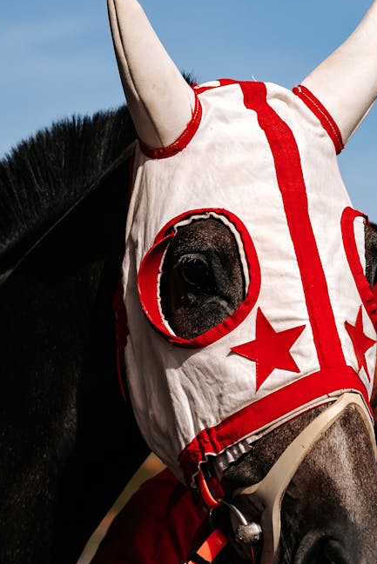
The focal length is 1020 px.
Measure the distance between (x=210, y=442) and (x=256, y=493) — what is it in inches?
6.9

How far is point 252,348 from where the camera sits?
235 centimetres

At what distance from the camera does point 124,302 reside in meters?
2.58

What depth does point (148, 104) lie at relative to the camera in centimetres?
252

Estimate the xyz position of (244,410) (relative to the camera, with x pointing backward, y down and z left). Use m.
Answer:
(-2.35, 0.30, -0.13)

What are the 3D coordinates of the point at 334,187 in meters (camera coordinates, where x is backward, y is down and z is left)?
(-2.61, -0.24, -0.37)

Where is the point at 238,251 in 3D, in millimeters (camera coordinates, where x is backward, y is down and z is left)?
(-2412, -72, -119)

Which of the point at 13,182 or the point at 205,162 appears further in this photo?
the point at 13,182

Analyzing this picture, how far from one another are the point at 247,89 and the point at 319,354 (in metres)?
0.78

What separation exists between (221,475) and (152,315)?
409 mm

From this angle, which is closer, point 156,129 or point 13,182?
point 156,129

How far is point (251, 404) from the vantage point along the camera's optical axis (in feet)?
7.68

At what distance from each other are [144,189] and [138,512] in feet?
3.97

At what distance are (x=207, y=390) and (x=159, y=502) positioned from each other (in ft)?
3.37

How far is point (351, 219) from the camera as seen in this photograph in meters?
2.57

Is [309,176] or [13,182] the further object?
[13,182]

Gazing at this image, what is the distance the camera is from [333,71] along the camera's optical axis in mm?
2836

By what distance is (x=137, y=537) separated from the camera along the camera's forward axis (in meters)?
3.21

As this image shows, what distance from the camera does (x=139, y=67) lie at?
2503mm

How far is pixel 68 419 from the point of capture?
106 inches

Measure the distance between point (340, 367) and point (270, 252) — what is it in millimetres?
312
